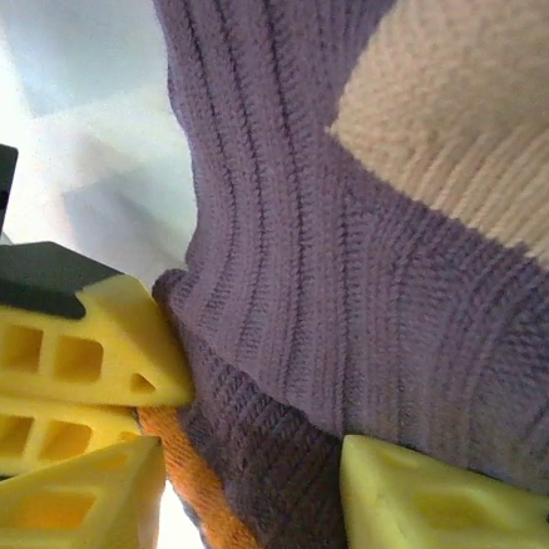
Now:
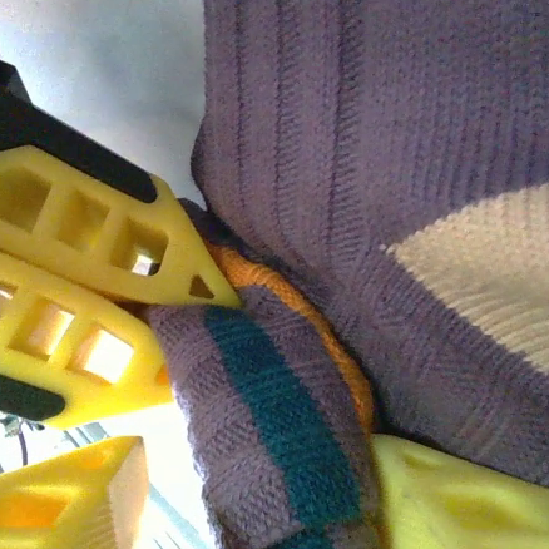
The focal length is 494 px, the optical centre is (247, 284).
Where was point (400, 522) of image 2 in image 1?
on the gripper
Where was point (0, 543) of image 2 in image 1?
on the gripper
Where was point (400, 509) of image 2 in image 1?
on the gripper
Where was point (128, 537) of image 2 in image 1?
on the gripper
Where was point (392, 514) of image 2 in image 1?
on the gripper
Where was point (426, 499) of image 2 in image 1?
on the gripper
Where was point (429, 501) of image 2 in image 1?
on the gripper
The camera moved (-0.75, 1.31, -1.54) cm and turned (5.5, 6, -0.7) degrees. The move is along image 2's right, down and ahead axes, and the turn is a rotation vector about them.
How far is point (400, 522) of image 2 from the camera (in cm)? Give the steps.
Same point in image 1: it moves with the camera, so can't triangulate
Depth by eye ≈ 6.8 cm
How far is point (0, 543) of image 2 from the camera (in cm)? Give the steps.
Same point in image 1: it moves with the camera, so can't triangulate
Depth by eye ≈ 5.8 cm
